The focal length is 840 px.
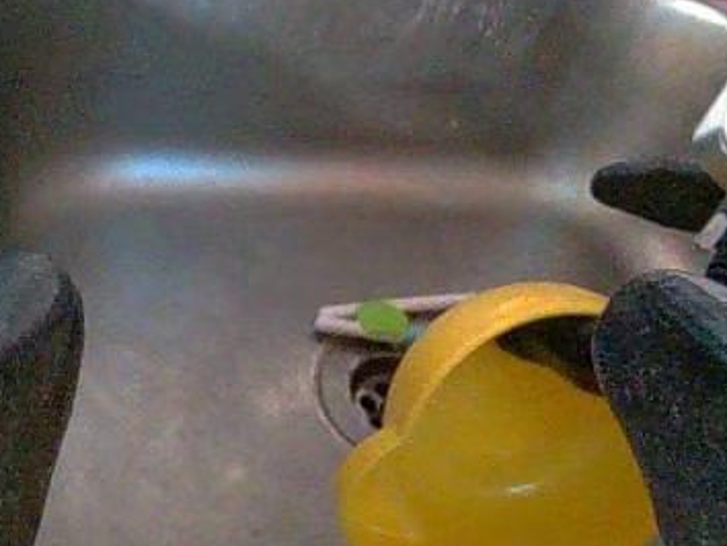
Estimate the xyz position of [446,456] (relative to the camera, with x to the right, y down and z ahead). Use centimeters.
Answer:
(2.7, 6.2, 28.4)

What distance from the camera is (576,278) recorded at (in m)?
0.487

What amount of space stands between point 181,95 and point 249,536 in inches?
8.48

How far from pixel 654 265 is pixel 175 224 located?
27.1 cm

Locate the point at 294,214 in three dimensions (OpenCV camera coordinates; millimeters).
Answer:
(-39, -32, 456)

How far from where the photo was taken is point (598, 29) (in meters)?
0.450

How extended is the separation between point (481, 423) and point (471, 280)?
0.627 feet

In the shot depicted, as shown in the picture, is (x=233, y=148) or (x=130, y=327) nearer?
(x=130, y=327)

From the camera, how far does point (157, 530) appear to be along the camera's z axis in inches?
12.07

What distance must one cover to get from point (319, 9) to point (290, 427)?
19.9 centimetres

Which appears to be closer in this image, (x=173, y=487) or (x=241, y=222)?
(x=173, y=487)

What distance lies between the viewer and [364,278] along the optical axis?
0.443 metres

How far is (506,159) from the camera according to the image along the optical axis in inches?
19.75

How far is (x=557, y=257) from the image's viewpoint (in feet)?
1.616

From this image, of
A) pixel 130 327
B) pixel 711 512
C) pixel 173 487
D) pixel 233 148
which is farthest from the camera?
pixel 233 148

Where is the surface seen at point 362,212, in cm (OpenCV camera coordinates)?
(-0.2, -3.5, 47.3)

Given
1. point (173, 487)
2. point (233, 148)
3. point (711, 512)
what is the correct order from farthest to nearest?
point (233, 148), point (173, 487), point (711, 512)

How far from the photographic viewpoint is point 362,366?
401 millimetres

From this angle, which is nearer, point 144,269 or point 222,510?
point 222,510

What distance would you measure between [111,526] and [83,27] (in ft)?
0.696

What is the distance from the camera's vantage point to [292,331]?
0.403 m

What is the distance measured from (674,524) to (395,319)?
32.6 cm

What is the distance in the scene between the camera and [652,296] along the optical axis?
98mm
